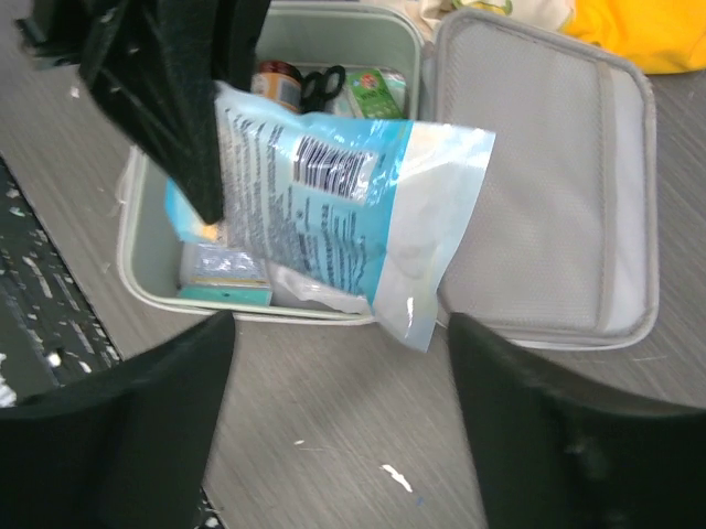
| fingertip advance needed to reach the green sachet near (375, 94) | 27.6 cm |
| the green sachet near (375, 94) sideways correction | Right 2.7 cm |
